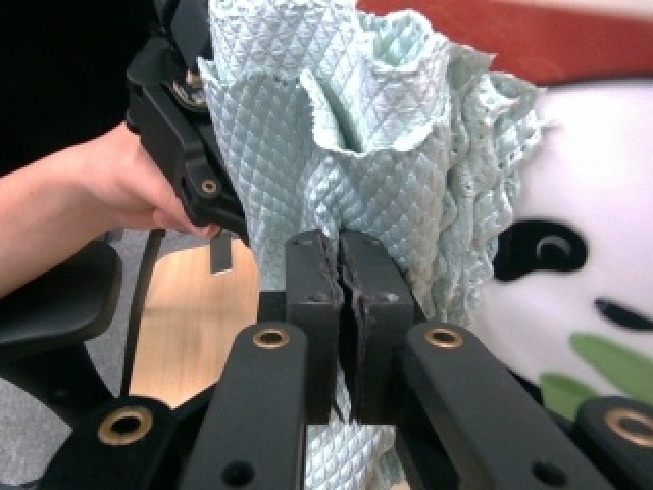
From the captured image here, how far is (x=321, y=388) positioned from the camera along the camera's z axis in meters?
0.081

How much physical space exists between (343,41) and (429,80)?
0.018 metres

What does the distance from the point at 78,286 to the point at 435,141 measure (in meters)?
0.305

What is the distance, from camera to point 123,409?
57 millimetres

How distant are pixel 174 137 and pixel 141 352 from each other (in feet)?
0.875

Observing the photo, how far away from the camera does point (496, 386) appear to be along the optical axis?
0.062 m

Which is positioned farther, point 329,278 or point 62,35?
point 62,35

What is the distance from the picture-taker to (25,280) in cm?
28.9

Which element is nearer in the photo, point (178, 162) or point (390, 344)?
point (390, 344)

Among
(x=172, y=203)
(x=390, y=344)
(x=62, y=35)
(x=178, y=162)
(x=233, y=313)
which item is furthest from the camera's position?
(x=62, y=35)

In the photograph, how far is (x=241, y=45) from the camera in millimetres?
88

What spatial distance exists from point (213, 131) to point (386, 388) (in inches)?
4.99

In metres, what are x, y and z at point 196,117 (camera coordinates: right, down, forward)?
(-0.052, -0.051, 0.172)

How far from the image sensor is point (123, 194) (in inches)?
8.99

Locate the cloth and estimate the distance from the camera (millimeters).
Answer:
(354, 133), 94 millimeters

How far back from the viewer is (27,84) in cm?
100.8

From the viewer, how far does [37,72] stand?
39.05 inches

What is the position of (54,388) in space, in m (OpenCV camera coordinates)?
(-0.248, 0.131, 0.383)
